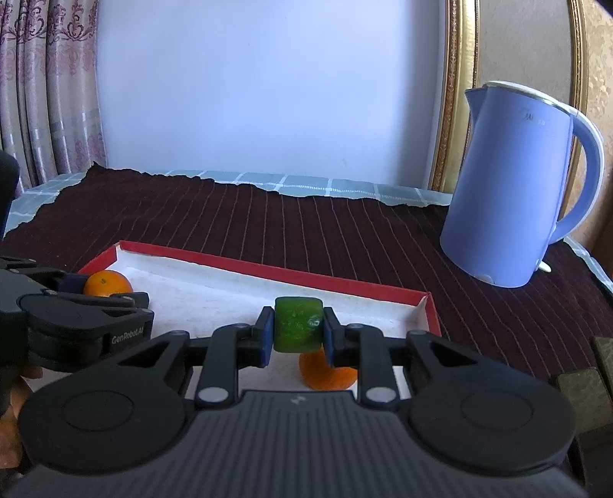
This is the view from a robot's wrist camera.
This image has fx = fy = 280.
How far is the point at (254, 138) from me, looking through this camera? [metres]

0.763 metres.

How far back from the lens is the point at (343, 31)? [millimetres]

554 millimetres.

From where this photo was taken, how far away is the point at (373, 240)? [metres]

0.352 metres.

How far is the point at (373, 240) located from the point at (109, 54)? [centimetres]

113.0 centimetres.

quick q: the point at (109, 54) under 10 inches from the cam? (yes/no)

No.

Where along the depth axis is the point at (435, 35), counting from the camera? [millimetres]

499 millimetres.

